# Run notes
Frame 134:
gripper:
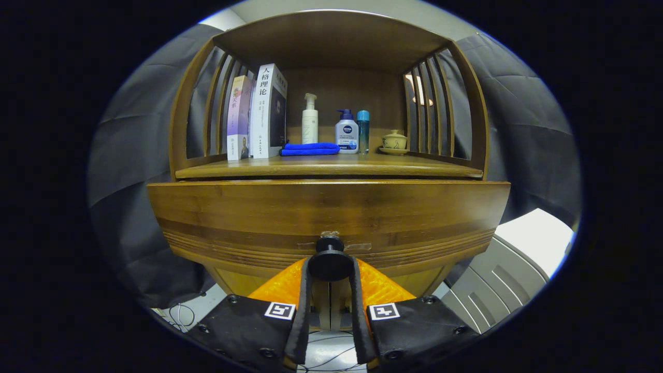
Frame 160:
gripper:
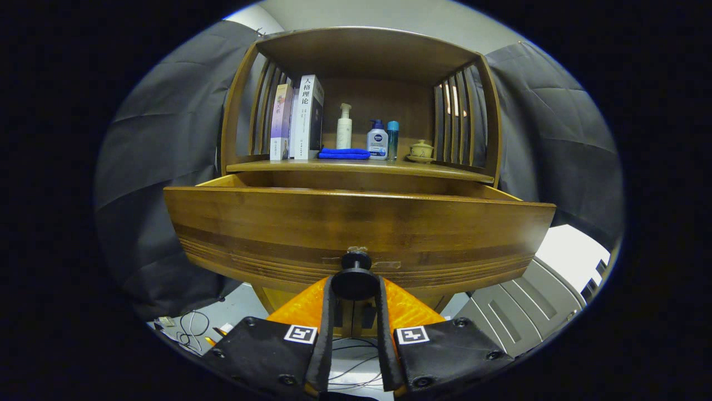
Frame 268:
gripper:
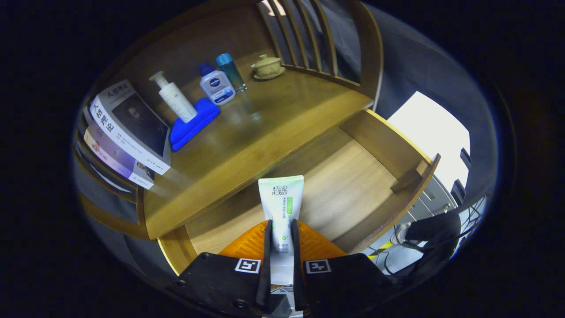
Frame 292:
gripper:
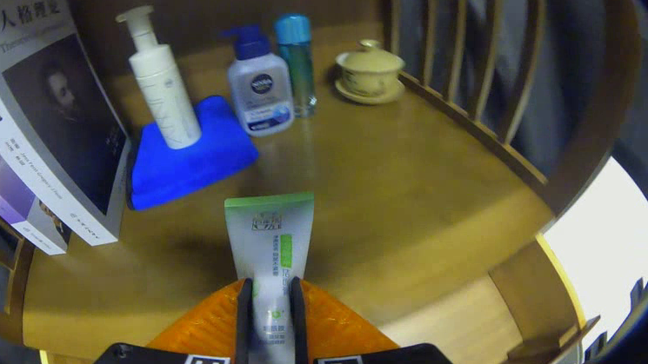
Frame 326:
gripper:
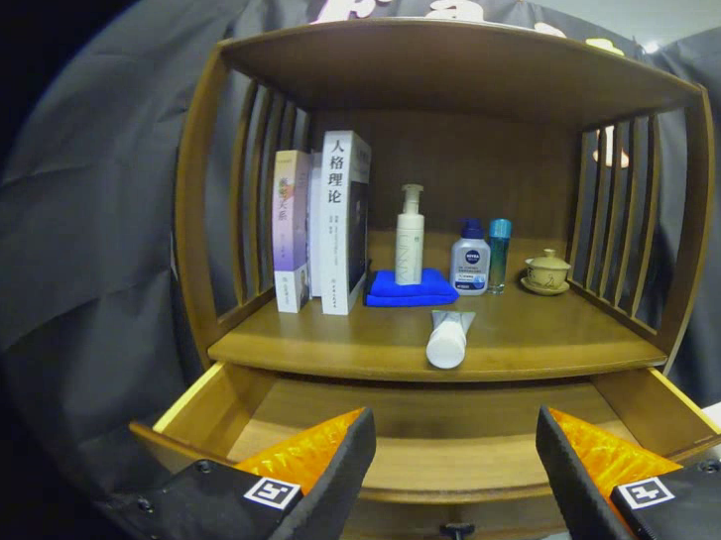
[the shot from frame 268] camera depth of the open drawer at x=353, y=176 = 258mm
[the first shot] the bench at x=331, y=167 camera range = 201mm
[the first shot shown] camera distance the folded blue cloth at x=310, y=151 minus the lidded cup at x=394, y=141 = -69mm
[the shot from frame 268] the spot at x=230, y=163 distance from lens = 194mm
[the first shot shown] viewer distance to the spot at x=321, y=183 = 147mm
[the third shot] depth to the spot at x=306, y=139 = 187mm
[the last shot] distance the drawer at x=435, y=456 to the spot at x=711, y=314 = 1023mm
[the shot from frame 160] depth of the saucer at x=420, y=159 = 526mm
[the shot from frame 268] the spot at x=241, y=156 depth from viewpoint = 196mm
